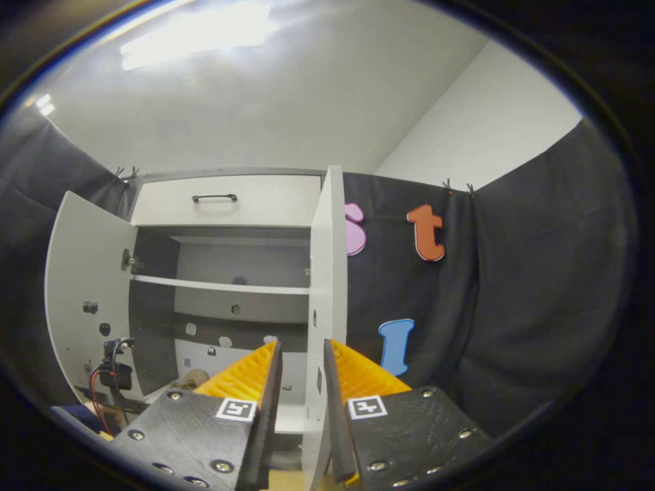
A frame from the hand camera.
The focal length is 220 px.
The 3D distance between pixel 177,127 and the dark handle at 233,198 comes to one hundred ninety-six centimetres.
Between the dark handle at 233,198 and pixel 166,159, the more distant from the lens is pixel 166,159.
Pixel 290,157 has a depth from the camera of two hundred thirty-three centimetres.
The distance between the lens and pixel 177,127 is one hundred forty-seven centimetres.
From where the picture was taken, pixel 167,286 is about fifty-nine centimetres away.
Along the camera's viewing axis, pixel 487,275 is seventy-eight centimetres out.
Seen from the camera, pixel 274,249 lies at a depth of seventy-six centimetres.
